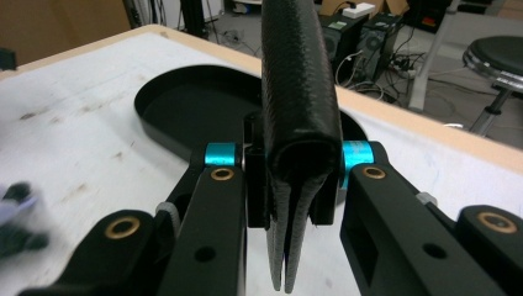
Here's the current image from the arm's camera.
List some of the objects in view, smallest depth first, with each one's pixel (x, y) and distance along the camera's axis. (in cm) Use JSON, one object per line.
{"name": "black oval tray", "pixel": [183, 110], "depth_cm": 36.0}
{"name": "black round stool", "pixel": [500, 58], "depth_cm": 73.9}
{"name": "cardboard box", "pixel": [35, 30], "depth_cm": 132.5}
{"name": "black computer tower", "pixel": [341, 32], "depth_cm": 136.9}
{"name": "black computer tower", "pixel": [378, 38], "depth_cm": 144.3}

